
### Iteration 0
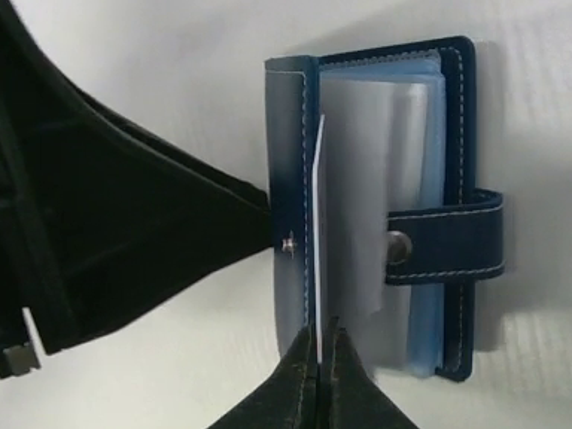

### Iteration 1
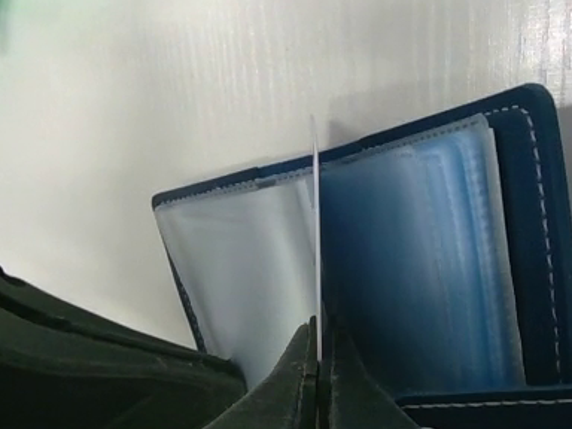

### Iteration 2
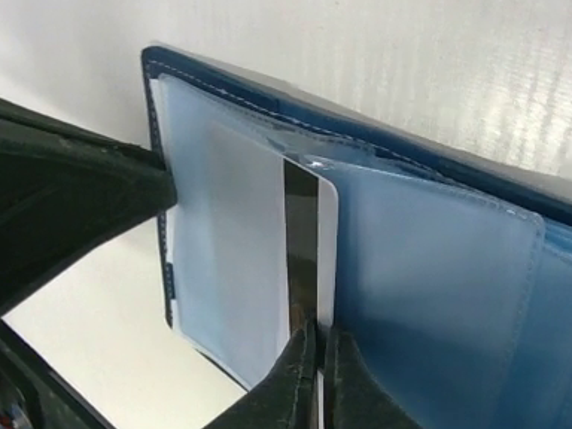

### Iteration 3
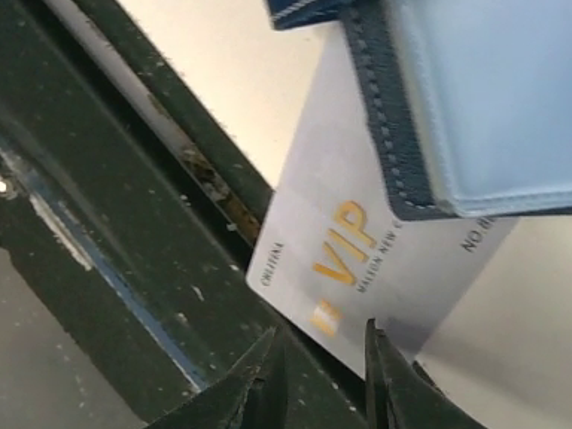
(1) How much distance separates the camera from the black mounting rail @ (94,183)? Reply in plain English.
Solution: Roughly 20.8 cm.
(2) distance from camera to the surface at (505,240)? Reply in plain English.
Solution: I'd estimate 11.7 cm.
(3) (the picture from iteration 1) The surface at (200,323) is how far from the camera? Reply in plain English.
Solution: 20.6 cm, roughly.
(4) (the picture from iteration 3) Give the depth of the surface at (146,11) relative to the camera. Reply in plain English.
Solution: It's roughly 15.6 cm from the lens.
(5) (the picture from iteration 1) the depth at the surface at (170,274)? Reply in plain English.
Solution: About 23.2 cm.
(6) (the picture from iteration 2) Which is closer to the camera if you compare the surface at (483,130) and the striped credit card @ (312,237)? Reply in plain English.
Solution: the surface at (483,130)
